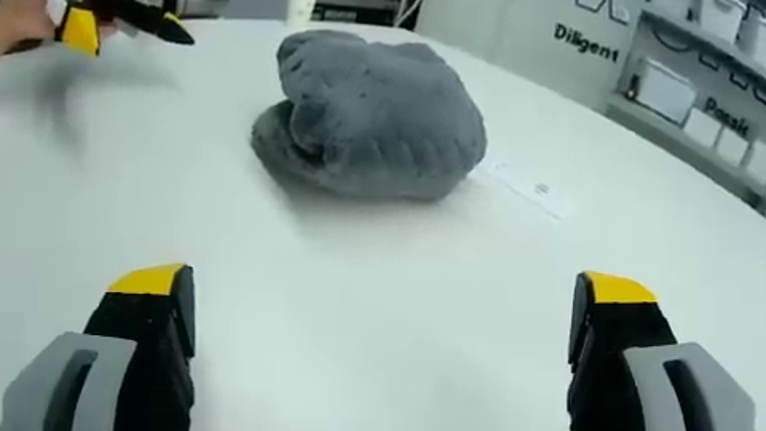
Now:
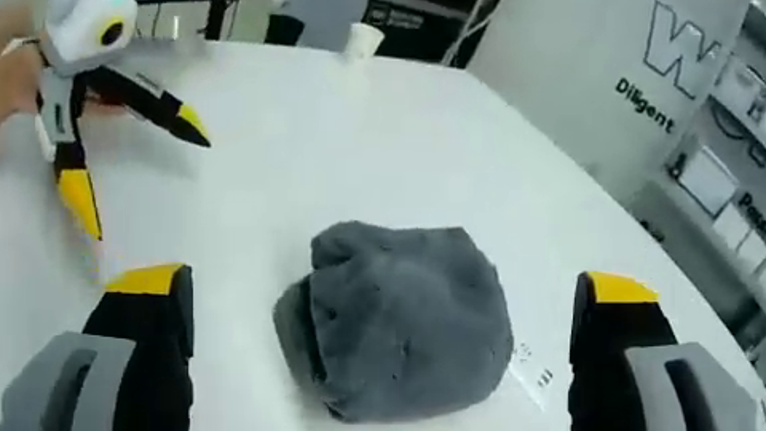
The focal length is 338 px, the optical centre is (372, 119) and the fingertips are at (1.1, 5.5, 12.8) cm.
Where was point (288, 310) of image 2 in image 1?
[267, 127]
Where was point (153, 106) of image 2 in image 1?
[143, 15]
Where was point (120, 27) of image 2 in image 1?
out of view
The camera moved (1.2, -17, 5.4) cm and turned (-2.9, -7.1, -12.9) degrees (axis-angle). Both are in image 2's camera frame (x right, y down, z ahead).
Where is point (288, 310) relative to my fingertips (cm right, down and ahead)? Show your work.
In image 1: (267, 127)
Lens distortion: too large to triangulate
Estimated depth ~ 22.1 cm
Right of the camera ~ -6.4 cm
Down from the camera ~ 14.5 cm
From the fingertips = (right, down, depth) - fingertips = (-6.4, 14.5, 22.1) - (1.1, 5.5, 12.8) = (-7.5, 9.0, 9.3) cm
Is that point where the fingertips would close? no
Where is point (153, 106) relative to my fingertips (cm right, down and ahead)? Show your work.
In image 1: (143, 15)
Lens distortion: too large to triangulate
Estimated depth ~ 26.8 cm
Right of the camera ~ -20.5 cm
Down from the camera ~ -1.3 cm
From the fingertips = (right, down, depth) - fingertips = (-20.5, -1.3, 26.8) - (1.1, 5.5, 12.8) = (-21.6, -6.8, 14.0) cm
Is that point where the fingertips would close? no
